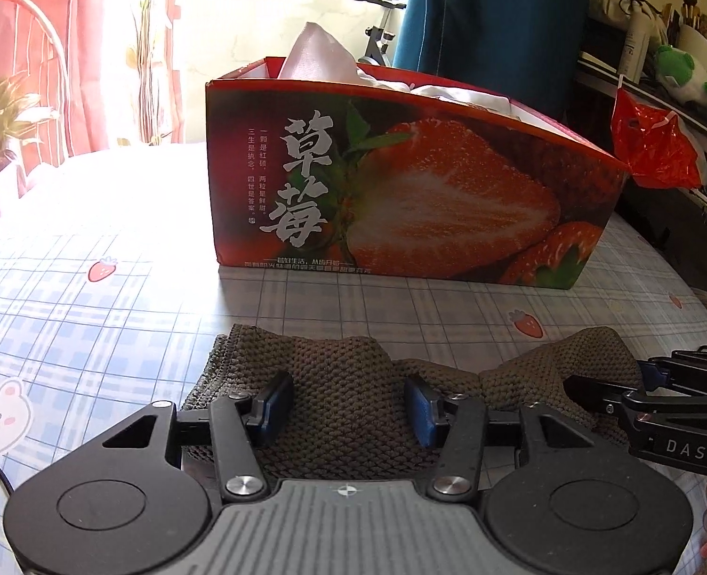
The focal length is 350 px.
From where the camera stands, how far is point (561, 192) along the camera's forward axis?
21.4cm

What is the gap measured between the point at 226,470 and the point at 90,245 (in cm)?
27.3

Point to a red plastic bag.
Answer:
[651,146]

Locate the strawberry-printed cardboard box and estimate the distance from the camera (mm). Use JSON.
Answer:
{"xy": [400, 192], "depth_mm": 211}

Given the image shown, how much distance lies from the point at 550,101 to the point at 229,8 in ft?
5.740

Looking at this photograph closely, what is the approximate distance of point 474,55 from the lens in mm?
427

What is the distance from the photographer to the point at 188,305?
0.679 feet

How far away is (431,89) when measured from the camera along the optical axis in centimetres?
32.0

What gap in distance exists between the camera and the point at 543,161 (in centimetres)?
19.9

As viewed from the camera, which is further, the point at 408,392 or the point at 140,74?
the point at 140,74

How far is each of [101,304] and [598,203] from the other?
37.0cm

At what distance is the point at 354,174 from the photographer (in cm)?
20.1

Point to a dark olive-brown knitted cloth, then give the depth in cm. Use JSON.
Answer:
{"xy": [350, 394], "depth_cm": 14.5}

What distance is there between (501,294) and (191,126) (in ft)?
6.497

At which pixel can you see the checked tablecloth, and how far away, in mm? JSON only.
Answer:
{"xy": [118, 319], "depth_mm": 187}

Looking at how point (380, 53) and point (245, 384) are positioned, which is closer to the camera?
point (245, 384)

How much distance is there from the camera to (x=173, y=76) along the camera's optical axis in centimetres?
72.3

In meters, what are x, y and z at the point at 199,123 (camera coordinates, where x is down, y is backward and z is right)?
(-0.931, -1.692, -0.858)

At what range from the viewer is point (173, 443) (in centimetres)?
7.4

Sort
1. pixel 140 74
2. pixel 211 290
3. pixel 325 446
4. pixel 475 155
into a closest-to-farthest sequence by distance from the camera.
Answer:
pixel 325 446 < pixel 475 155 < pixel 211 290 < pixel 140 74

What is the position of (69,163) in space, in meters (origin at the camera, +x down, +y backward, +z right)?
(-0.192, -0.377, -0.426)
